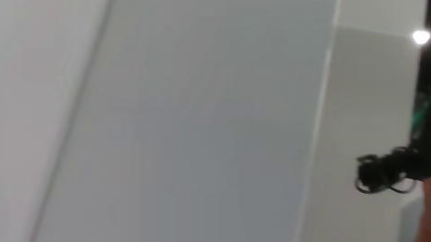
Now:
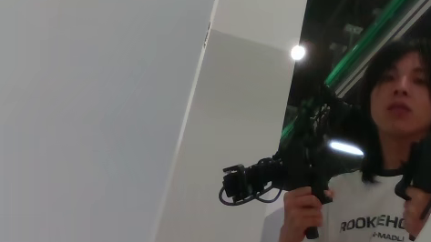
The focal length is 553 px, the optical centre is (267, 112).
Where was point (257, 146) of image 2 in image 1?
[387, 136]
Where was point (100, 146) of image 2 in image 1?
[243, 149]
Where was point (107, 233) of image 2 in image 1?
[255, 227]
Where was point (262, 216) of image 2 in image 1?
[397, 207]
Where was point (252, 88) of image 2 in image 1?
[377, 80]
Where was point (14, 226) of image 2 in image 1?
[177, 222]
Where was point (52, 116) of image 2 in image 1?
[200, 125]
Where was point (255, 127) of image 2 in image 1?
[383, 119]
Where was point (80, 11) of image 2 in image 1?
[216, 28]
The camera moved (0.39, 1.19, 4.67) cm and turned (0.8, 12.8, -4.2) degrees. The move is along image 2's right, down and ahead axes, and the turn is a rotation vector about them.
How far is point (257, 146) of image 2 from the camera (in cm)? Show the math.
Same point in image 1: (387, 136)
Lens distortion: small
Corrected for the turn = (387, 136) rotated by (-0.8, -12.8, 4.2) degrees = (259, 147)
Disparity in x = 259 − 257 = 2 px, too small to triangulate
Estimated depth ≈ 179.1 cm
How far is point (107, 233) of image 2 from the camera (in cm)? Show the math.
Same point in image 1: (255, 227)
Lens distortion: small
Corrected for the turn = (255, 227) rotated by (-0.8, -12.8, 4.2) degrees = (119, 233)
Disparity in x = 119 − 107 = 12 px
Pixels from centre = 119 − 267 = -148 px
Depth = (focal length × move right − pixels from centre × move ahead) ÷ disparity = (553 × 0.39 − (-148) × 4.67) ÷ 12 = (215.67 − (-691.16)) ÷ 12 = 906.83 ÷ 12 = 75.6 cm
